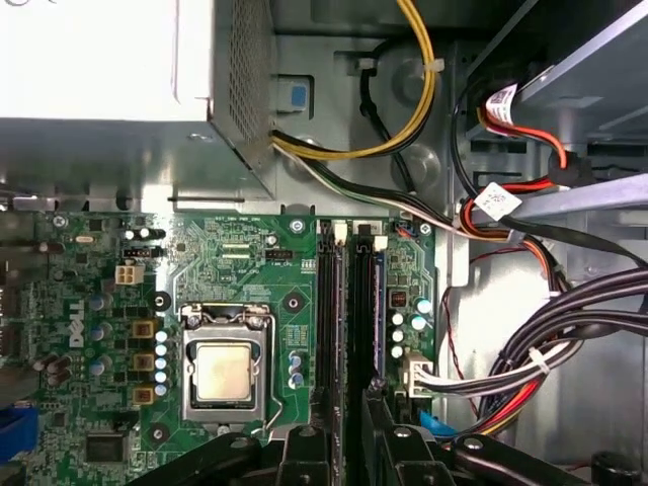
### What's the straight distance from the motherboard located at (243, 272) over to the CPU socket located at (225, 370)? Answer in a sentence.
It's about 54 millimetres.

### I'm checking: the surface at (475, 78) further than 100 millimetres from the camera? Yes or no?
Yes

### If I'm looking through this camera, how far away is the CPU socket located at (225, 370)? Tell me briefly.
220 millimetres or so.

### I'd like to know which is nearer the camera: the motherboard located at (243, 272) or the surface at (104, 99). Answer in a sentence.
The surface at (104, 99) is nearer.

### Looking at this photo, what's the depth of the surface at (340, 164)? Tell me briefly.
Roughly 238 millimetres from the viewpoint.

